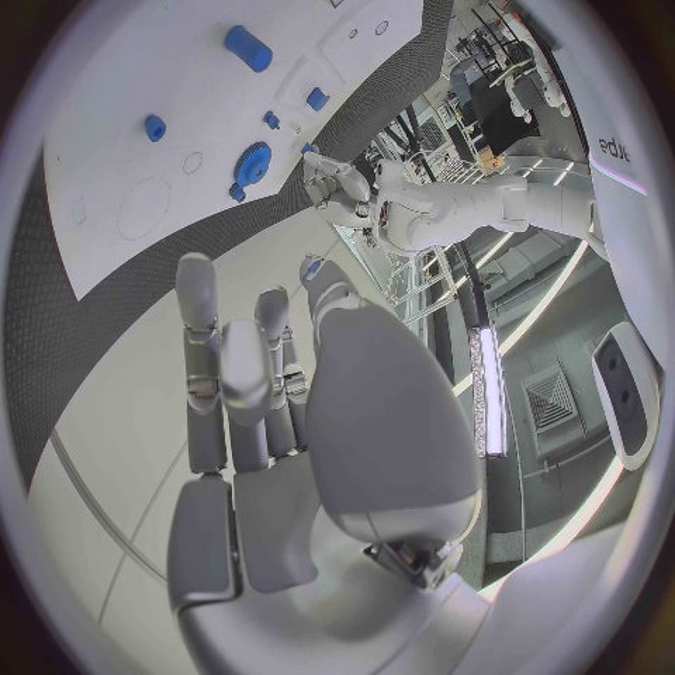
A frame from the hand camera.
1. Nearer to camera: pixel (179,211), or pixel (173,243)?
Pixel (179,211)
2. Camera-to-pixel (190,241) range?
9.4 inches
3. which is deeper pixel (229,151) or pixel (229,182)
Pixel (229,182)
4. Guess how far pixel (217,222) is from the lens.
10.7 inches
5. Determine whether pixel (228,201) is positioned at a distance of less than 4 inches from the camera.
No
